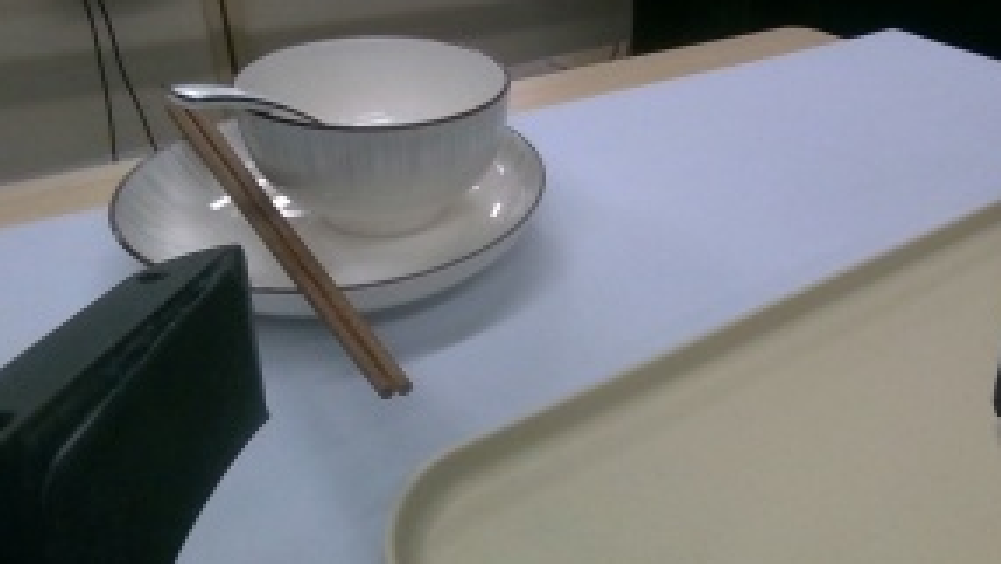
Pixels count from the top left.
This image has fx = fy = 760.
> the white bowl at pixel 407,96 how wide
Just about 9.7 cm.
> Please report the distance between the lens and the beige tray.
Estimated at 22.3 cm.
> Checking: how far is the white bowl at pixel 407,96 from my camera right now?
36.9 cm or so.
